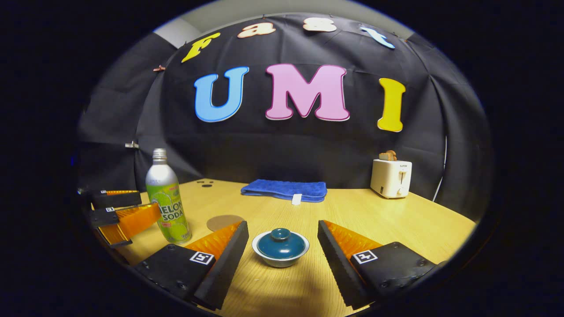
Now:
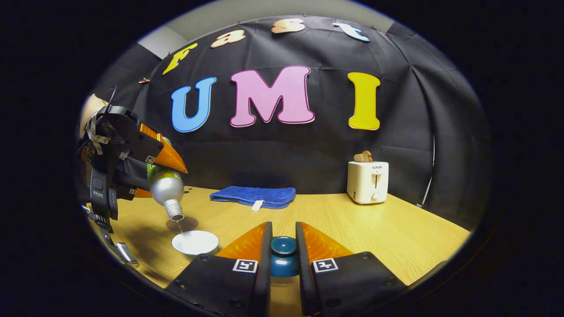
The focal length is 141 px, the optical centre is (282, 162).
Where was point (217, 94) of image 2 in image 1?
[250, 85]
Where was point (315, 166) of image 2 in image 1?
[345, 162]
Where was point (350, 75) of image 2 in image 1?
[381, 80]
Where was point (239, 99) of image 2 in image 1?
[276, 91]
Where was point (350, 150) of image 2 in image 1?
[375, 149]
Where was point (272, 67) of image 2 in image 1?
[309, 64]
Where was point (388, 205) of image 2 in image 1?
[409, 199]
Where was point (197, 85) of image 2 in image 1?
[227, 74]
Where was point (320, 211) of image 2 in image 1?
[356, 204]
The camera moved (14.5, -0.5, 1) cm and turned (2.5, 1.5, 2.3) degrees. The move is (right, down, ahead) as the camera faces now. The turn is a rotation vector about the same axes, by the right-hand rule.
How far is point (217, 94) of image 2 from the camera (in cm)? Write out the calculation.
Match in image 1: (250, 85)
Lens distortion: too large to triangulate
Depth by eye ≈ 59.0 cm
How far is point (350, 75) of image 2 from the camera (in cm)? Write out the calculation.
Match in image 1: (381, 80)
Lens distortion: too large to triangulate
Depth by eye ≈ 48.6 cm
